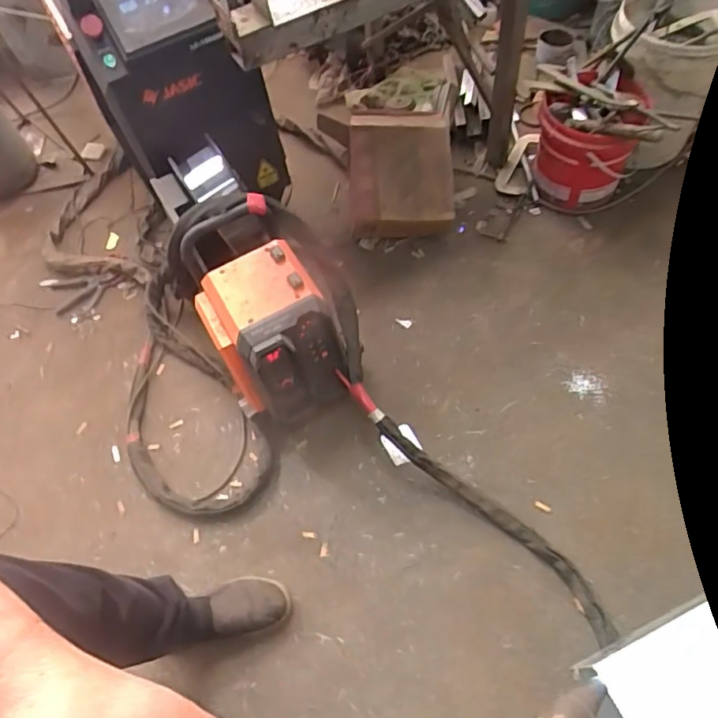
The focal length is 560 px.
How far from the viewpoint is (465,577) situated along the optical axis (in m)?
1.161

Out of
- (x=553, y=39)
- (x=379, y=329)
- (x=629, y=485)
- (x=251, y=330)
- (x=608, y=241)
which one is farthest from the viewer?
(x=553, y=39)

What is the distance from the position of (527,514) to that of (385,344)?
1.837 feet

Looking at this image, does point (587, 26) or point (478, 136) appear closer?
point (478, 136)

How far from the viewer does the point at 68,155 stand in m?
2.074

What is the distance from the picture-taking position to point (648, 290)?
1548 mm

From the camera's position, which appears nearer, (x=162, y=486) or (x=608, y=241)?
(x=162, y=486)

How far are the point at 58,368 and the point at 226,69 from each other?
0.912m

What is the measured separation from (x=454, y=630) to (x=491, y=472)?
1.153 ft

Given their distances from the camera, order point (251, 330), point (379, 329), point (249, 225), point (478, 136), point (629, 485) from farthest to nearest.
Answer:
1. point (478, 136)
2. point (379, 329)
3. point (249, 225)
4. point (629, 485)
5. point (251, 330)

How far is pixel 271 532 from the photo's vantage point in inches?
48.99

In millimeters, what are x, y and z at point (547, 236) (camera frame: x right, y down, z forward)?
(572, -371, 1694)

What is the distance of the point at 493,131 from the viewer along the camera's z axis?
6.220 ft

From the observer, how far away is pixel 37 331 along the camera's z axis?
164.2 cm

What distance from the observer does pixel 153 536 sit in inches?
50.14

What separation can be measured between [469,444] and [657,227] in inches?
38.04

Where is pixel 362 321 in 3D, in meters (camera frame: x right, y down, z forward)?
(0.010, -0.104, 1.550)

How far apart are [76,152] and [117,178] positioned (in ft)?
0.670

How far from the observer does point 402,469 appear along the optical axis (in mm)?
1298

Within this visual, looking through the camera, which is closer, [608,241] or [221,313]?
[221,313]

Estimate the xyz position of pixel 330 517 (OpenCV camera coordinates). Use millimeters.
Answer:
(-64, 354, 1246)

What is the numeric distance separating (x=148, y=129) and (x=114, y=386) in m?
0.661

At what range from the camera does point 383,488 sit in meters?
1.279
